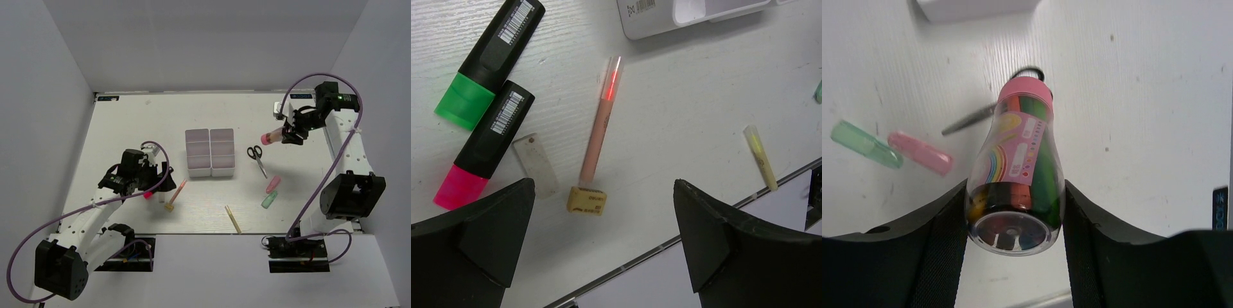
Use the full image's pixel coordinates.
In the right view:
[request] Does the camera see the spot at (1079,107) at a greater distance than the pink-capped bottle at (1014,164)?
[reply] Yes.
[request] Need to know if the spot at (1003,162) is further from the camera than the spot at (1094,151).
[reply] No.
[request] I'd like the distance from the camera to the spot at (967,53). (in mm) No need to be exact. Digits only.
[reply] 325
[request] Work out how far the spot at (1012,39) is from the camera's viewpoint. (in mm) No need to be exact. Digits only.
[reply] 333
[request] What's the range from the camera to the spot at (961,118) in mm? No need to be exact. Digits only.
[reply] 338
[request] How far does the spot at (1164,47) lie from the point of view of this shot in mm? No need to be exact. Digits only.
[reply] 380
